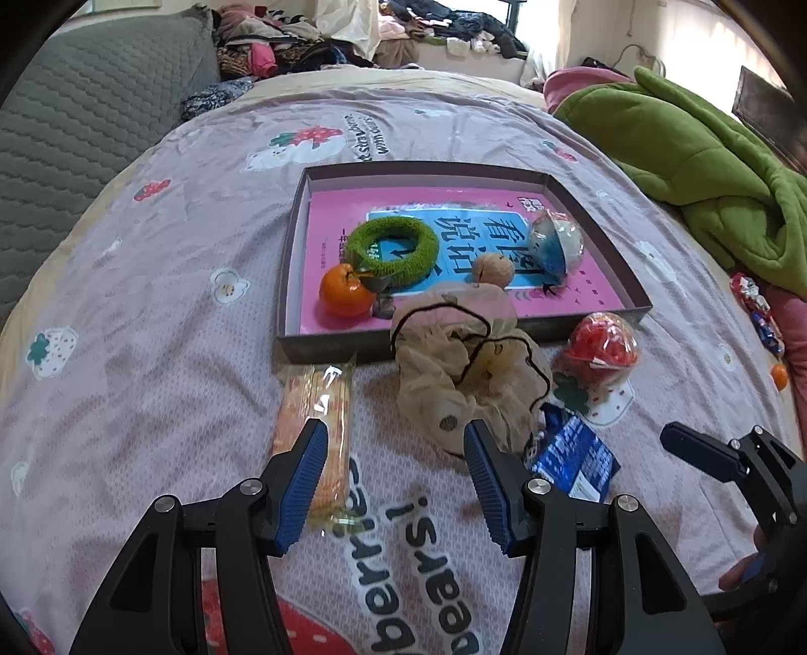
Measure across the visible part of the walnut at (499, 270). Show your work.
True size ≈ 3.2 cm
Endpoints: (472, 265), (514, 274)
Size in pixels = √((514 − 472)² + (274 − 265)²) = 43 px
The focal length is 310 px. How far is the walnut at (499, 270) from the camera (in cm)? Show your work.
Distance from the camera = focal length × true size / size in pixels = 310 × 3.2 / 43 = 23.1 cm
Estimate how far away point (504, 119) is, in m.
0.51
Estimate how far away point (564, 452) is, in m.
0.13
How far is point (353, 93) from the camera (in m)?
0.55
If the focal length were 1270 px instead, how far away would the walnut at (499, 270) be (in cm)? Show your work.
Distance from the camera = focal length × true size / size in pixels = 1270 × 3.2 / 43 = 94.5 cm
